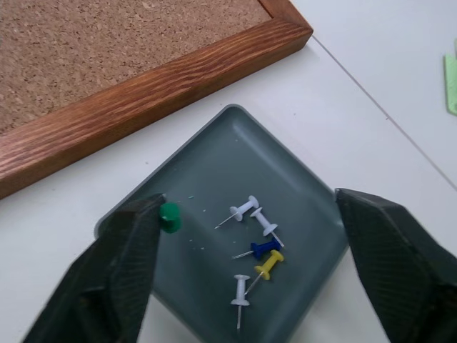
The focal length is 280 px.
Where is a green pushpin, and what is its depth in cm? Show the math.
Pixel: (168, 211)
Edges: (167, 203), (172, 232)
Apparent span = sqrt((172 - 167)**2 + (232 - 203)**2) = 29 px
Physical span ~ 1.1 cm
Depth = focal length * physical span / apparent span = 280 * 1.1 / 29 = 10.6 cm
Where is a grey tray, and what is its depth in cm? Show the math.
Pixel: (232, 161)
Edges: (162, 165), (309, 306)
Apparent span = sqrt((309 - 162)**2 + (306 - 165)**2) = 204 px
Physical span ~ 9.9 cm
Depth = focal length * physical span / apparent span = 280 * 9.9 / 204 = 13.6 cm
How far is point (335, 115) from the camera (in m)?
0.18
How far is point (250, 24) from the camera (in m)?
0.17
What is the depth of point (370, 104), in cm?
19.5
